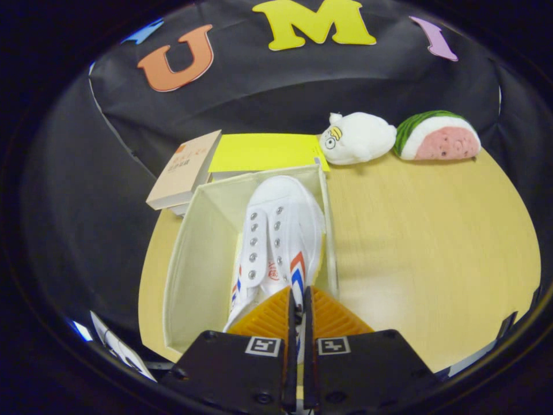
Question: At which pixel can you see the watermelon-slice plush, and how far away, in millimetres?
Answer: <437, 137>, 279 mm

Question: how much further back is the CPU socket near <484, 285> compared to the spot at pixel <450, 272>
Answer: I can't find the CPU socket in this picture.

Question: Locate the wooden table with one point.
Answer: <428, 247>

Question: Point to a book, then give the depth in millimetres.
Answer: <184, 170>, 412 mm

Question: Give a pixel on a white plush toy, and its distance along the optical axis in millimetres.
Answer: <357, 138>, 348 mm

